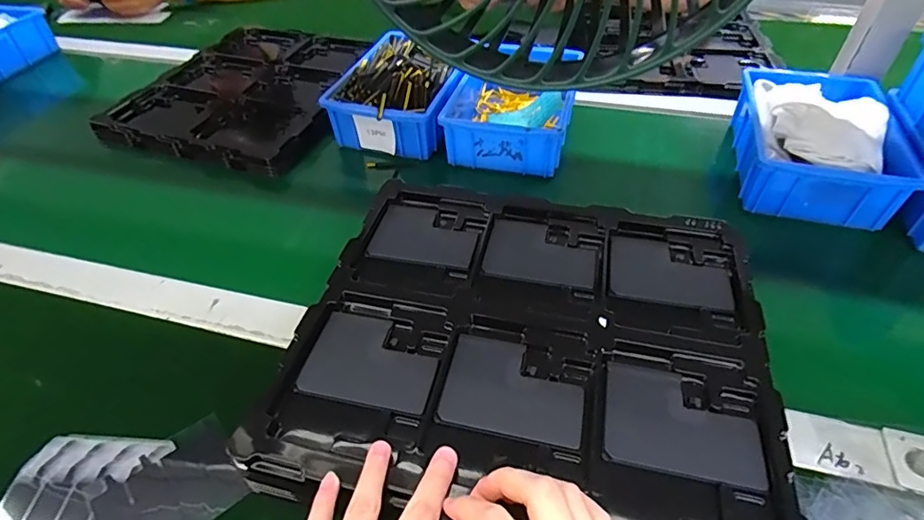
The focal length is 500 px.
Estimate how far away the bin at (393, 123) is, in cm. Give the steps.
Edge pixels: (407, 37), (337, 143)
Physical span: about 16.1 cm
Span in pixels = sqrt((407 - 337)^2 + (143 - 37)^2) = 127 px
Depth = focal length * physical span / span in pixels = 500 * 16.1 / 127 = 63.4 cm
